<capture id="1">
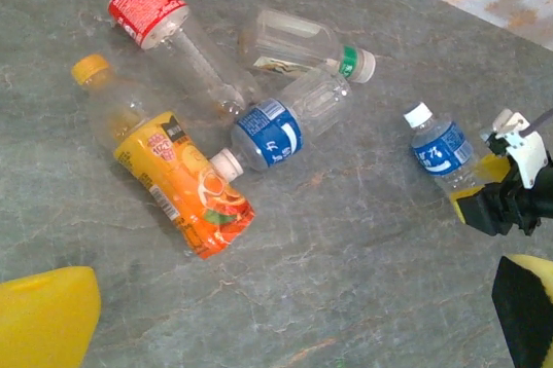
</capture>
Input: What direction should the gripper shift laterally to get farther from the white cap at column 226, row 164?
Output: right
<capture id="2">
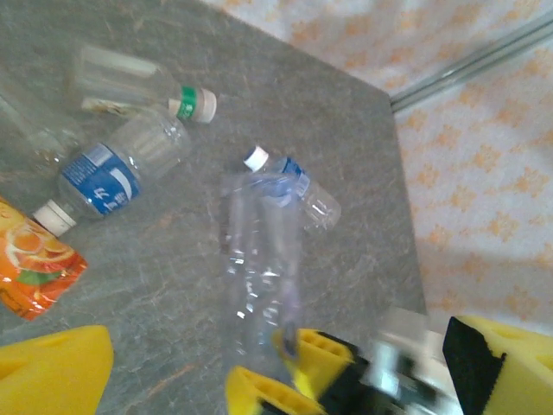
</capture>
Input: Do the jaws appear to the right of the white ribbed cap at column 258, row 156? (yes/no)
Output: yes
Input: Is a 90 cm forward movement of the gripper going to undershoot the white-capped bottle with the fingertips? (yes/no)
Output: no
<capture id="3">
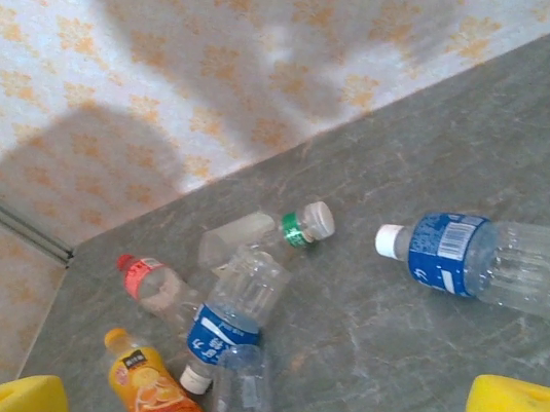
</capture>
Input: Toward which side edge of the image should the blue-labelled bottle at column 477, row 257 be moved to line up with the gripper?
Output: left
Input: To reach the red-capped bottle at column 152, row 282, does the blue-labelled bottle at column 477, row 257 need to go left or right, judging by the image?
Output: left
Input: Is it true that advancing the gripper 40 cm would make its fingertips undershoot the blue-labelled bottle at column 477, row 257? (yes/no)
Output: no
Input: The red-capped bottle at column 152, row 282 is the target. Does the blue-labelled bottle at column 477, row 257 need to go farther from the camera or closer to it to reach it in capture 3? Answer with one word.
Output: farther
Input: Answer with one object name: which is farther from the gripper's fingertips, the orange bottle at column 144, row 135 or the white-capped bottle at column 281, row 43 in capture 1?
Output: the white-capped bottle
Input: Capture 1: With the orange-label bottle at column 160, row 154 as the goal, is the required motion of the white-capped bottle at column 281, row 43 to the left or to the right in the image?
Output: left
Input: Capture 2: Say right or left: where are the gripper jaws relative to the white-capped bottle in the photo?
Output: left
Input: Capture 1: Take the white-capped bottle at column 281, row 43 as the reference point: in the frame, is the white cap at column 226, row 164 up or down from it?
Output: down
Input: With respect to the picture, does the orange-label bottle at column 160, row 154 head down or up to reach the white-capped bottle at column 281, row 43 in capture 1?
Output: up
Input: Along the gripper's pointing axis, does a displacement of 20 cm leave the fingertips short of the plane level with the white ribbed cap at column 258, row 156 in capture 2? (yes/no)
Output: yes
